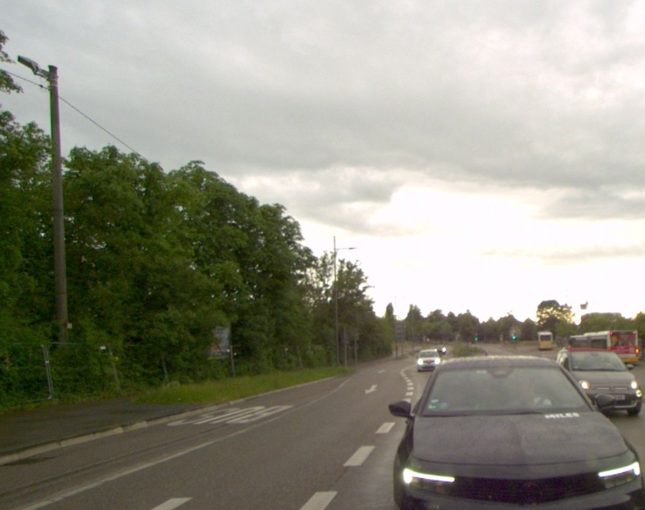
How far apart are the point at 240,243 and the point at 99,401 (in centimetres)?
1584

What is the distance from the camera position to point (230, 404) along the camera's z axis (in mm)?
19253

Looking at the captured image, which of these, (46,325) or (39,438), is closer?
(39,438)

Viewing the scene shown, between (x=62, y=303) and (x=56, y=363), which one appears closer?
(x=56, y=363)

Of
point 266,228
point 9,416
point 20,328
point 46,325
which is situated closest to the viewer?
point 9,416

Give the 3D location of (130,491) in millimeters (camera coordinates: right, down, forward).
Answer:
(-2449, 3179, 7758)

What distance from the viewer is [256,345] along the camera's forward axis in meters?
35.5

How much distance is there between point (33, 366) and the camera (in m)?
19.8

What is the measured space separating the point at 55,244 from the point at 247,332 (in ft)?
34.9

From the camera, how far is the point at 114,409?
18.4 meters

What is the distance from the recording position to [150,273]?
89.0 feet

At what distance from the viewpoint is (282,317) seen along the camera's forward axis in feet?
131

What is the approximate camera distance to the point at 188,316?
87.4ft

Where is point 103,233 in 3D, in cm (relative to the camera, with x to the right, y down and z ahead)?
(-874, -56, 2728)

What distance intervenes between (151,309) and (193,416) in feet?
45.2

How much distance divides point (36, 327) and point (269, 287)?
21521mm

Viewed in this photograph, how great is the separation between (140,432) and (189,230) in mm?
20849

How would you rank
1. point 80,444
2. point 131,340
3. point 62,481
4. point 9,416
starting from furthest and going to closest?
1. point 131,340
2. point 9,416
3. point 80,444
4. point 62,481

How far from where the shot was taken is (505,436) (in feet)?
13.0

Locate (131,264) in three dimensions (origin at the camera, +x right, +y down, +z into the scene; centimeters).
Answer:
(-722, 69, 2531)

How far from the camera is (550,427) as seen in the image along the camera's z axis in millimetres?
4142

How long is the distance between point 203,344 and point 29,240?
8.60 meters
